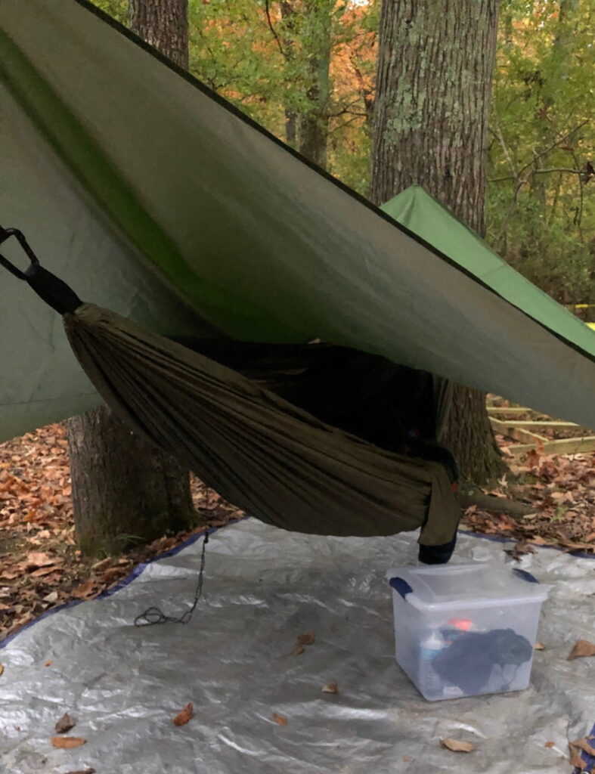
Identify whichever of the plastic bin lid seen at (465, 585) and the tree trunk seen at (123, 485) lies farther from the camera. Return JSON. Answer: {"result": "tree trunk"}
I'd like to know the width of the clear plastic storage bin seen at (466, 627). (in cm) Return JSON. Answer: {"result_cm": 41}
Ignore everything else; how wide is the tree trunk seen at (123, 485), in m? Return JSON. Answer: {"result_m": 0.44}
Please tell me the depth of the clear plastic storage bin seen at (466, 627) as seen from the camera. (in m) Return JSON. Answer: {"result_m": 3.00}
